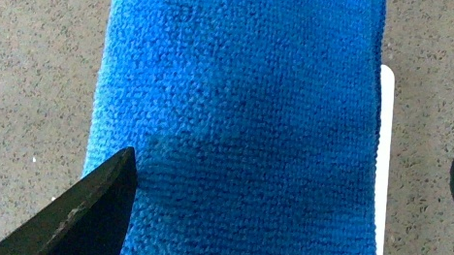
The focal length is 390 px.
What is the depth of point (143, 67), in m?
0.11
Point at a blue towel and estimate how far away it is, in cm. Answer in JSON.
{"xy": [238, 83], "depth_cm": 10.7}
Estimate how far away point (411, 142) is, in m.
0.24
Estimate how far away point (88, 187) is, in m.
0.08
